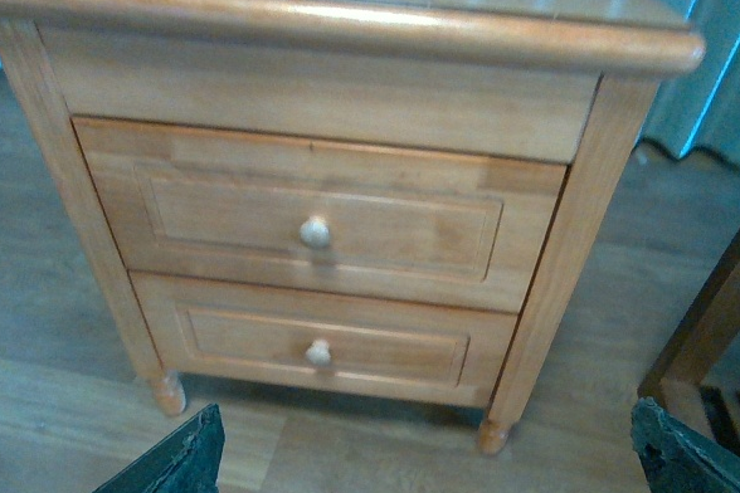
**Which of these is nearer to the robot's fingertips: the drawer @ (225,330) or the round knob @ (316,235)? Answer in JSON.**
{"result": "round knob"}

